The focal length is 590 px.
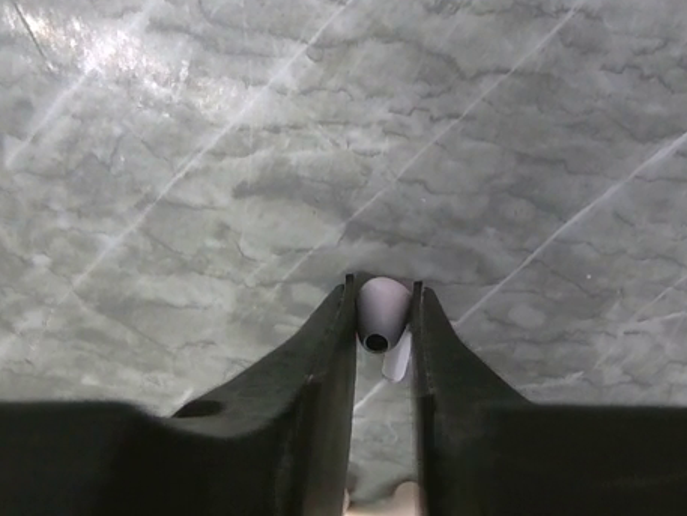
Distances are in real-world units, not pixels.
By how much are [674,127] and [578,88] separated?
26 mm

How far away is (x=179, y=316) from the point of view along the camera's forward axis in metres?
0.159

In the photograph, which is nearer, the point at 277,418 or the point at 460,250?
the point at 277,418

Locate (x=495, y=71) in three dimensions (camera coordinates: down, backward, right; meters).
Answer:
(-0.041, -0.125, 0.033)

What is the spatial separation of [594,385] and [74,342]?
0.469ft

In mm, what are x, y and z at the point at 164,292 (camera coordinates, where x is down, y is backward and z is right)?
(9, -156, -45)

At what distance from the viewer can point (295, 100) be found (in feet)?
0.429

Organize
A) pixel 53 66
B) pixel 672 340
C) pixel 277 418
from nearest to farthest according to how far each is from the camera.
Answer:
pixel 277 418
pixel 53 66
pixel 672 340

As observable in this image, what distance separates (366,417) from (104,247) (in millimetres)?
84

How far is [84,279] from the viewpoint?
15.6 cm

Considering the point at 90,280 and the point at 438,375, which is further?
the point at 90,280

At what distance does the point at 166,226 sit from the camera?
0.483ft

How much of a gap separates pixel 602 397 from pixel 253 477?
143 mm

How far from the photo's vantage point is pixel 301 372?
92mm

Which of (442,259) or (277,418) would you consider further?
(442,259)

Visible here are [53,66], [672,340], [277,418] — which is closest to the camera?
[277,418]

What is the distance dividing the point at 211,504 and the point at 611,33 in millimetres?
119

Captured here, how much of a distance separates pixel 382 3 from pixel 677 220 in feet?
0.291

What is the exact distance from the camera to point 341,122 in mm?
133

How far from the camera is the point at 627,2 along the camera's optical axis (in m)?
0.116

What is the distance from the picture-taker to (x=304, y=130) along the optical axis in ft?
0.439

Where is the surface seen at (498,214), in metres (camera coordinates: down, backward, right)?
(-0.011, -0.141, 0.038)

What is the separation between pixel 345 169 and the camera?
13.8 cm
